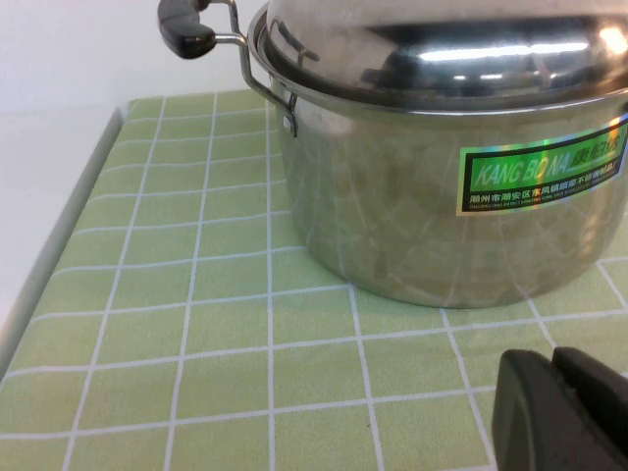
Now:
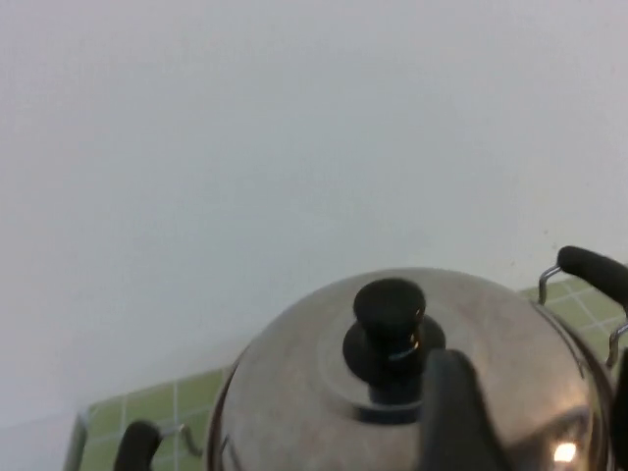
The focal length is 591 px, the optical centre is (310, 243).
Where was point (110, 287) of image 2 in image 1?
out of view
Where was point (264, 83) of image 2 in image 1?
out of view
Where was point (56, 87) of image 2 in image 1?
out of view
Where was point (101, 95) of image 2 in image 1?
out of view
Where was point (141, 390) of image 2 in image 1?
[182, 91]
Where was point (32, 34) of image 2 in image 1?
out of view
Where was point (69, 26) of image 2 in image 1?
out of view
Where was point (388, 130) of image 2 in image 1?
out of view
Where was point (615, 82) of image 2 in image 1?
out of view
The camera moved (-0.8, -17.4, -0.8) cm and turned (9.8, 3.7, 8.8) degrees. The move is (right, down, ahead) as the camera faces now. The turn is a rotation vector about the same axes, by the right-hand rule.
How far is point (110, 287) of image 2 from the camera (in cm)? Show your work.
Same point in image 1: out of view, so can't triangulate
Depth ≈ 52.4 cm
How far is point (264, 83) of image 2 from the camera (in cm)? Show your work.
Same point in image 1: out of view, so can't triangulate
Depth ≈ 45.9 cm
